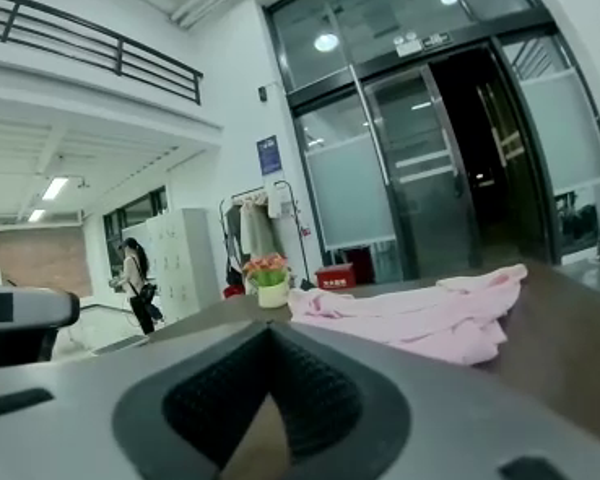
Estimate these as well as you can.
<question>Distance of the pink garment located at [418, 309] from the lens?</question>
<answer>22.6 in</answer>
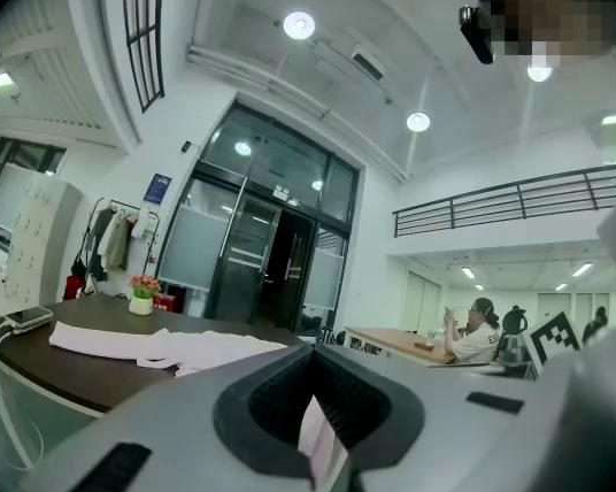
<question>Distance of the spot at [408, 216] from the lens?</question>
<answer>166.2 in</answer>
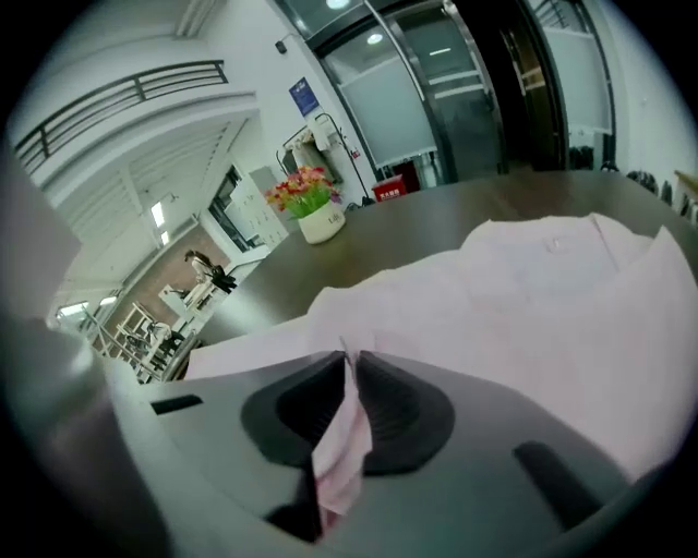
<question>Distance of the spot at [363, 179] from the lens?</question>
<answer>79.2 in</answer>
